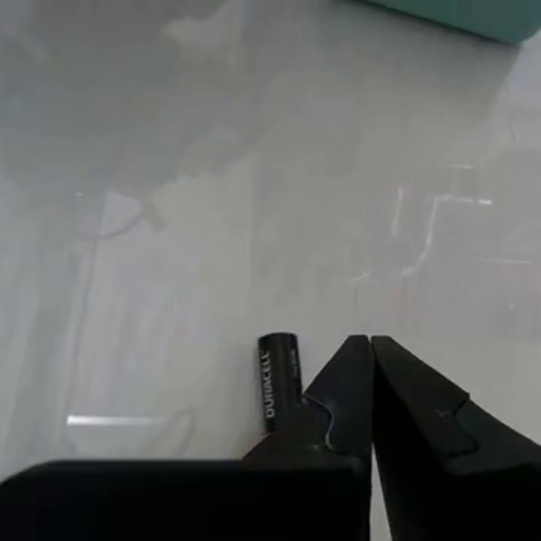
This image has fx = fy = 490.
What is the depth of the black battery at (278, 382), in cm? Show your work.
Actual size ~ 1.3 cm
Edge pixels: (260, 384), (300, 380)
Apparent size = sqrt((300 - 260)**2 + (384 - 380)**2) = 40 px
Depth = focal length * actual size / apparent size = 490 * 1.3 / 40 = 15.9 cm
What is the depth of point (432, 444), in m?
0.06
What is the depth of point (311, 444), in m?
0.06
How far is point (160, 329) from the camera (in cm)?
16.9
